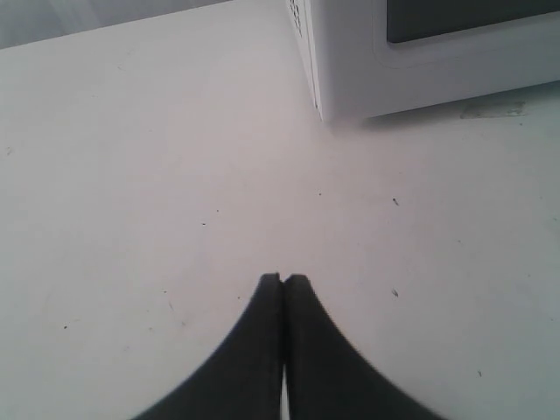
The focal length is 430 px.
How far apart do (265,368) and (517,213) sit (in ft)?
0.88

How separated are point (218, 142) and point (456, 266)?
23.3 centimetres

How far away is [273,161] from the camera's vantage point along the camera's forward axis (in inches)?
14.50

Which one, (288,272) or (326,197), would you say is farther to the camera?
(326,197)

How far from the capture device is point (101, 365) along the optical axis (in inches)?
9.99

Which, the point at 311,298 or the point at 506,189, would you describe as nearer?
the point at 311,298

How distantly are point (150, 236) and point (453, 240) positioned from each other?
0.702 feet

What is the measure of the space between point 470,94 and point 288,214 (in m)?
0.18

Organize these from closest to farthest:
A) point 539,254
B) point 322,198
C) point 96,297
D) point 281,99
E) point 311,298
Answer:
1. point 311,298
2. point 539,254
3. point 96,297
4. point 322,198
5. point 281,99

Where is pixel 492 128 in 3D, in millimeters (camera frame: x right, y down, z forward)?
(175, -51, 356)

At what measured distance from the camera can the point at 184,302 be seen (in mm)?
276

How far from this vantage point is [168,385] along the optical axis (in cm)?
23.8

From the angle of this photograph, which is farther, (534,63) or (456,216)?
(534,63)

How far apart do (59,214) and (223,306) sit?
18.3cm

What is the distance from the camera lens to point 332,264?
0.28 m

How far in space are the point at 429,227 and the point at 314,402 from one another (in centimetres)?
24.7

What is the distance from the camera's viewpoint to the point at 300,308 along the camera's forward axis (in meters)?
0.10

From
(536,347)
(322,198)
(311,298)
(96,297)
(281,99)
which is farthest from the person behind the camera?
(281,99)

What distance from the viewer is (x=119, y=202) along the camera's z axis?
1.186 ft

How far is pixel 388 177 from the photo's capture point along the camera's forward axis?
0.33 metres

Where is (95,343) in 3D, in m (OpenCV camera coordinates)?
(-0.111, 0.093, 0.265)

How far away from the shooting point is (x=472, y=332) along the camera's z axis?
9.18 inches

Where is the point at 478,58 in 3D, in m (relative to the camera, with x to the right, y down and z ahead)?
(0.152, -0.101, 0.332)
